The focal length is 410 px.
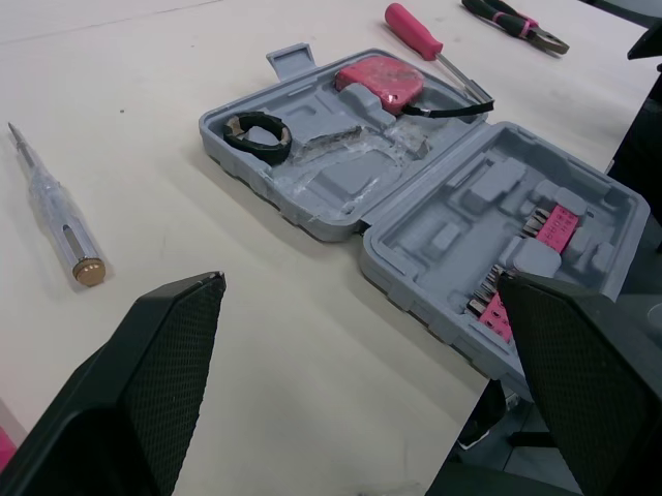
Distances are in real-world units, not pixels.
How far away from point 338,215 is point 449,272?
6.8 cm

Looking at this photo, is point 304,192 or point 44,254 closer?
point 44,254

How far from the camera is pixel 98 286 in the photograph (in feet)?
0.614

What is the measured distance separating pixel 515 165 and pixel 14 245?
0.988ft

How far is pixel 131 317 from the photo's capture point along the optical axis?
7.0cm

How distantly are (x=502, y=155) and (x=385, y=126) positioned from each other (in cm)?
9.1

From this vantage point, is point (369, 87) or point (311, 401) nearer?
point (311, 401)

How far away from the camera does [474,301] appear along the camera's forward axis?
7.74 inches

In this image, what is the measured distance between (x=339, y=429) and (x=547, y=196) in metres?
0.202

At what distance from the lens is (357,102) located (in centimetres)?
30.6

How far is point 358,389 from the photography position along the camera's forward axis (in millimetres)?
176

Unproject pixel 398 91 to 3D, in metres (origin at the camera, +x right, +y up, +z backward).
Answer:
(0.055, 0.122, -0.315)

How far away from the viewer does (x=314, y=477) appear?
151 millimetres

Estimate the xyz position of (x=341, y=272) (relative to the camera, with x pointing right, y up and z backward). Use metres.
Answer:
(0.007, -0.013, -0.215)

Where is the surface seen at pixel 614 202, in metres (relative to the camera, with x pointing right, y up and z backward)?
(0.202, 0.032, -0.280)

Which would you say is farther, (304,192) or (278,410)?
(304,192)

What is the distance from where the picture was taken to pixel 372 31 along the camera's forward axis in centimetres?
44.5

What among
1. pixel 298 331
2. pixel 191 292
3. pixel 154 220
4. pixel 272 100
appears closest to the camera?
pixel 191 292

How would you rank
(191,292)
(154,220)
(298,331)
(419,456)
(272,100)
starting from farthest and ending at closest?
1. (272,100)
2. (154,220)
3. (298,331)
4. (419,456)
5. (191,292)

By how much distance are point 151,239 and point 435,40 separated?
14.10 inches

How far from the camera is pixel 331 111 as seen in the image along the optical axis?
30.0cm

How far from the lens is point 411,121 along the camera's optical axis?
0.315 m

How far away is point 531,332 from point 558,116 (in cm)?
38.7
